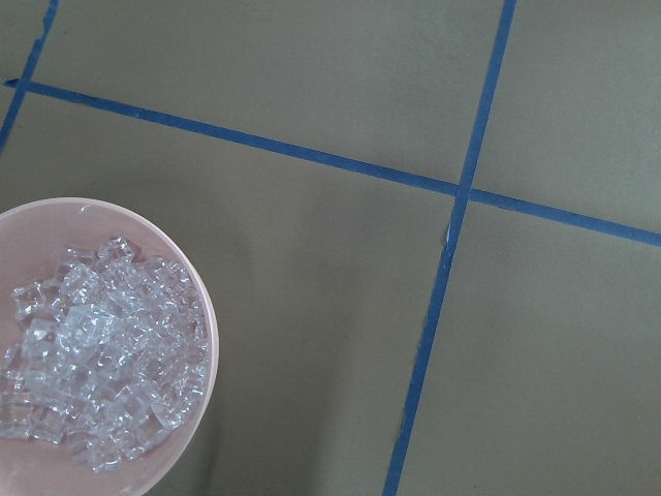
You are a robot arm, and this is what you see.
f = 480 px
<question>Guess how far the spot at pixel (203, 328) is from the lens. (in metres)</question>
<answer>0.360 m</answer>
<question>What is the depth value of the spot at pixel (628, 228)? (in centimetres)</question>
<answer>38.4 cm</answer>
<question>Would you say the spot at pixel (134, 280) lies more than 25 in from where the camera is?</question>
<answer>No</answer>
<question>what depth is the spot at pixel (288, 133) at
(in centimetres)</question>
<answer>41.1 cm</answer>
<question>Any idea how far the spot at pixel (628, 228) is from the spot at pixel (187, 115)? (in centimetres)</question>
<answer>38.0 cm</answer>
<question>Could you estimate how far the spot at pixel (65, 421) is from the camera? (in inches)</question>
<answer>13.7 in</answer>
